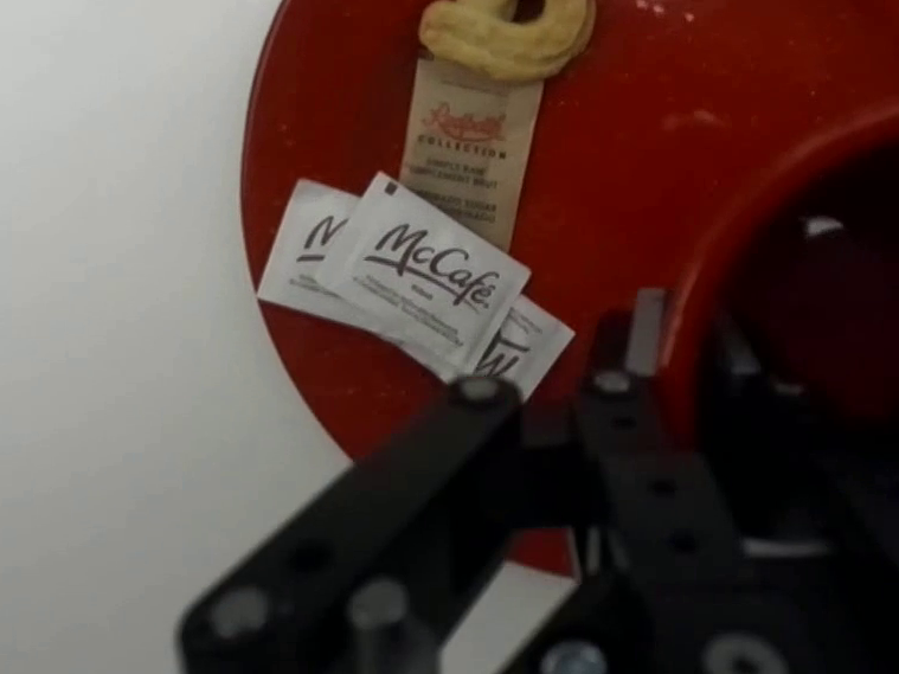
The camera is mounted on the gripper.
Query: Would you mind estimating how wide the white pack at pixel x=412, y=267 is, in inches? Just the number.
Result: 2.4
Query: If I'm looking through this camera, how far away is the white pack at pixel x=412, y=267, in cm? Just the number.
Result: 28.7
